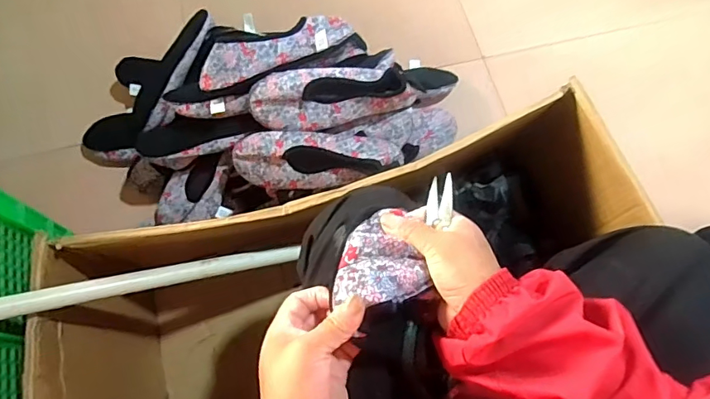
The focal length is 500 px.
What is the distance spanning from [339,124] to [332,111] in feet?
0.086

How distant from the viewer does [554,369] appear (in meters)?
0.329

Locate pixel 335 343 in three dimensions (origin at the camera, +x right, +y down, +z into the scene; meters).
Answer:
(-0.014, 0.102, 0.352)

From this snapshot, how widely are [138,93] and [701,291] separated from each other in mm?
923

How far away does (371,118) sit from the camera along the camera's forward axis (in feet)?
2.620

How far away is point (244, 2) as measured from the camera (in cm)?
107.9

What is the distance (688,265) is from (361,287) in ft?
1.253

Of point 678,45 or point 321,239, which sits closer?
point 321,239

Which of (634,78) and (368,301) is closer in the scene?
(368,301)

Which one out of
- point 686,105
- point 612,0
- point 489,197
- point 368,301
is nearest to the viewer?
point 368,301

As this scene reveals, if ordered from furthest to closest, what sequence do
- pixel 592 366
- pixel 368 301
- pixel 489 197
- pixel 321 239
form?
pixel 489 197 → pixel 321 239 → pixel 368 301 → pixel 592 366

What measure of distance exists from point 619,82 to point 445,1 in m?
0.397

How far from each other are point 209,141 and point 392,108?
295 mm

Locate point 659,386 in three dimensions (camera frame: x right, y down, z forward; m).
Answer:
(0.199, 0.122, 0.324)

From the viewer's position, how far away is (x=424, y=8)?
1077mm

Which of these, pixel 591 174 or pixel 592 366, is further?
pixel 591 174

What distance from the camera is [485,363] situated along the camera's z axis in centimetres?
34.5

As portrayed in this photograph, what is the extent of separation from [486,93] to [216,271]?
64.5 cm

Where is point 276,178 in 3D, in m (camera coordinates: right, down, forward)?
(-0.121, -0.033, 0.768)

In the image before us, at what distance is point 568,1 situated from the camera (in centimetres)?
114.4

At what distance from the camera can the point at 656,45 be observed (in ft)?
3.305

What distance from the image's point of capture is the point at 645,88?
1006 mm

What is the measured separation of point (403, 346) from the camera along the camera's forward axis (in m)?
0.401
